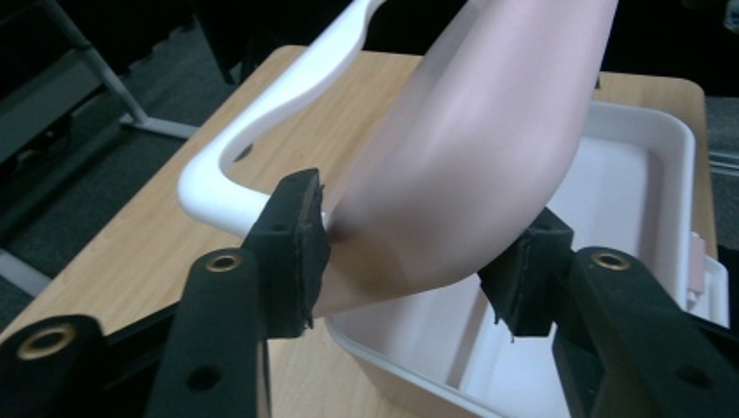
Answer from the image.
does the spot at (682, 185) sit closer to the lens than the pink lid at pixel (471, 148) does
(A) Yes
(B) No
B
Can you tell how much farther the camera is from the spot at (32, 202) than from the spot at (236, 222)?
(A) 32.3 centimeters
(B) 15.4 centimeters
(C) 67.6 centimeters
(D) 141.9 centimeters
D
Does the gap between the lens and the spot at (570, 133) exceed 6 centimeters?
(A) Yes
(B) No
A
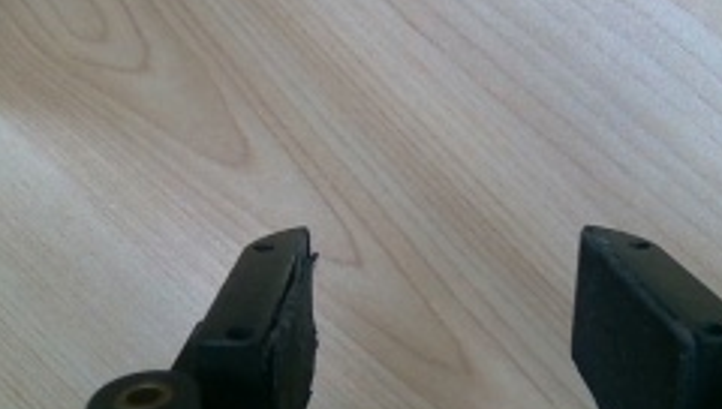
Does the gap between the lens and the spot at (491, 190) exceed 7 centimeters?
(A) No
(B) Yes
B
